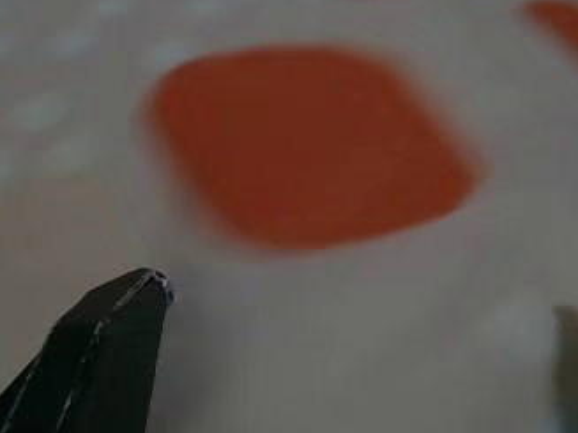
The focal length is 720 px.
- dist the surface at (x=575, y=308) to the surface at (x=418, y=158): 0.041 m
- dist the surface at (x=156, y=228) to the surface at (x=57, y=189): 0.020 m
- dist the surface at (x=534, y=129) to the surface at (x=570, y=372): 0.058 m
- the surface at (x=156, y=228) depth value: 0.124 m
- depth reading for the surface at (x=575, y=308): 0.119 m
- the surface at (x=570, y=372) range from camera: 0.111 m
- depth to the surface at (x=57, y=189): 0.129 m
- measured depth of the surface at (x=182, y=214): 0.126 m
